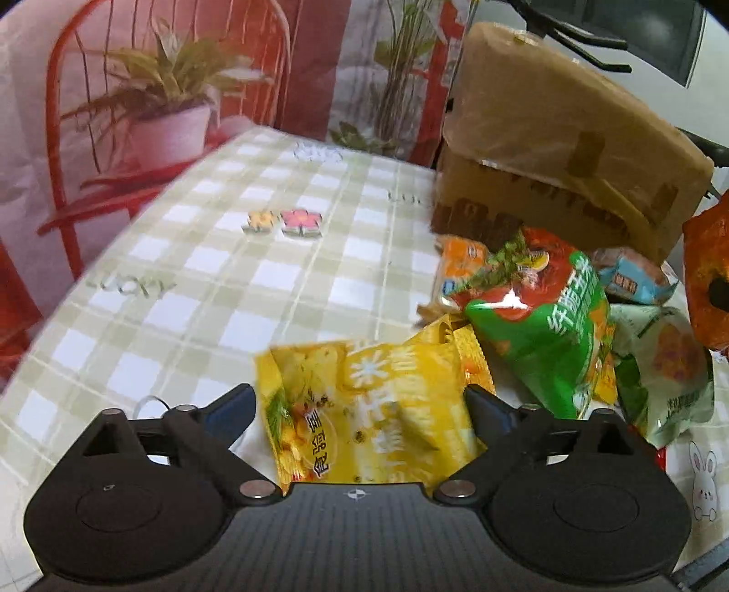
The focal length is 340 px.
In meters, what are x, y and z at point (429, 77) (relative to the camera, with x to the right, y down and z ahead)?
(0.179, -0.577, 0.693)

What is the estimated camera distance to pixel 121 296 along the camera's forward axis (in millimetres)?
234

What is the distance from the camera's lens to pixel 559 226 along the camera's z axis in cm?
30.6

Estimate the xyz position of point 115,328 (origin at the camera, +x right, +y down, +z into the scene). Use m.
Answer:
(-0.185, 0.015, 0.213)

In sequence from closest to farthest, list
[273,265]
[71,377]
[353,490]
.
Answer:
[353,490]
[71,377]
[273,265]

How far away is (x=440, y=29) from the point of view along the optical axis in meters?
0.59

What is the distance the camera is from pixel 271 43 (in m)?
0.42

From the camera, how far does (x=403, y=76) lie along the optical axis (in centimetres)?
64.5

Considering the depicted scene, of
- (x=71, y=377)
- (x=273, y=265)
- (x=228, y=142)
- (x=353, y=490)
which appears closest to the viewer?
(x=353, y=490)

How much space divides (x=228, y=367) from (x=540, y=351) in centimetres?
20.0

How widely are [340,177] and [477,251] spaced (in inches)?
8.39

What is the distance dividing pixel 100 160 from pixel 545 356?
22.65 inches

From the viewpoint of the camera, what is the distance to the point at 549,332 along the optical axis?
17.9 centimetres

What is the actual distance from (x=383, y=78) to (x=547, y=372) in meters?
0.70

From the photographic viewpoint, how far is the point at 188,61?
0.35 meters

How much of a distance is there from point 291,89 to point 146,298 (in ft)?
1.58

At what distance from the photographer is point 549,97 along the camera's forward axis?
0.727ft

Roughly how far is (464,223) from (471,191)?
0.04 meters

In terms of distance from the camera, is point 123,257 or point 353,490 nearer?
point 353,490

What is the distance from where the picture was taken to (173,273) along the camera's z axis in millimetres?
261

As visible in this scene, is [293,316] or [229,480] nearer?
[229,480]

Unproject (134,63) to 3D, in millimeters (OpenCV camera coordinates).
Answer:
(-304, -334, 294)

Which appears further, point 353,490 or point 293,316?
point 293,316
